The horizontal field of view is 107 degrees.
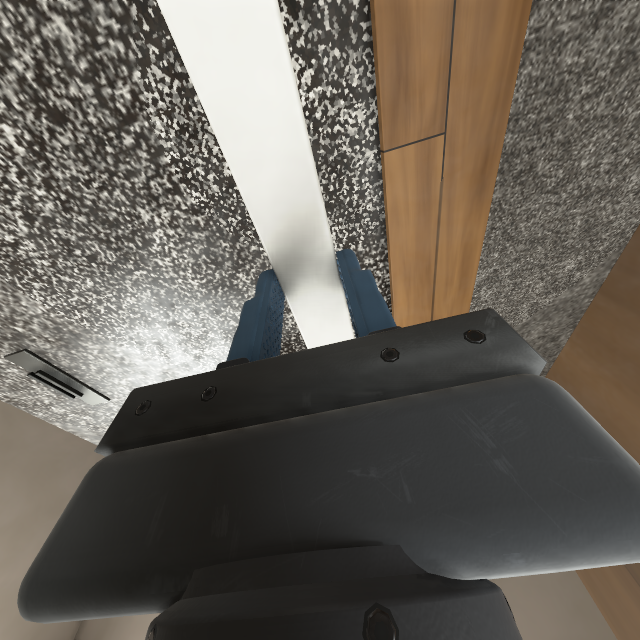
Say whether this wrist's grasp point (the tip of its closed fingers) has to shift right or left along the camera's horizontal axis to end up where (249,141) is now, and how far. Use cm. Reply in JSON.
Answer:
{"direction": "left", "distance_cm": 2.3}

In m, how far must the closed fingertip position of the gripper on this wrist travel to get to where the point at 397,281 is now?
0.338

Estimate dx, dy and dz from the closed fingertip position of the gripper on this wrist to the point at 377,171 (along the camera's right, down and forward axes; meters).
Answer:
(0.091, -0.189, 0.197)

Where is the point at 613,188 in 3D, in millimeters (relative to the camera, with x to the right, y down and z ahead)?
(1381, -619, 1112)

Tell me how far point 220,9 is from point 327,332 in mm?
152

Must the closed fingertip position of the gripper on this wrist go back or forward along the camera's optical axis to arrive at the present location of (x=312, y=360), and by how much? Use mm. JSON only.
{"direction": "back", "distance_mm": 84}

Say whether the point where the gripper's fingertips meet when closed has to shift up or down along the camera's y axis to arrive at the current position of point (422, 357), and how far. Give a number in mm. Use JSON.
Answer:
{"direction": "down", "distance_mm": 38}

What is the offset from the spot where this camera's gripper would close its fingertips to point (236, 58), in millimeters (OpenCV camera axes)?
(-23, -64, -65)

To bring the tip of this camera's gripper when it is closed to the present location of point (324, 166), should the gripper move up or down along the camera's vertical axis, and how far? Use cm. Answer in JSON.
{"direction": "up", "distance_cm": 19.1}

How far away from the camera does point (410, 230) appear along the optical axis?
0.386m

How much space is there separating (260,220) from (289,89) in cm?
5.2

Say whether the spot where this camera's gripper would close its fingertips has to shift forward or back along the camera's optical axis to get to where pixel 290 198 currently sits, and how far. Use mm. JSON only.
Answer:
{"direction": "back", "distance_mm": 35}

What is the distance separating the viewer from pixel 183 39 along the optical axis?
81 mm

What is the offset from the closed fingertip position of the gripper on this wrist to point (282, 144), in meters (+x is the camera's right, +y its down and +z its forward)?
(-0.009, -0.046, -0.049)

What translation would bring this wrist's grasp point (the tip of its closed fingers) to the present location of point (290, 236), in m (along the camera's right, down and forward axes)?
(-0.009, -0.015, -0.023)

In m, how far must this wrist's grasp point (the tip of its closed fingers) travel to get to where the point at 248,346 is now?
0.071

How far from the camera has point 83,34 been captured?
0.817 ft

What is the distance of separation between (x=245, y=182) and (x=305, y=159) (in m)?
0.029

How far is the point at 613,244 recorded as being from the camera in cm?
130.1

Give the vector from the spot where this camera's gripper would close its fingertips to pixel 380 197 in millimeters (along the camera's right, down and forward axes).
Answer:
(102, -162, 220)
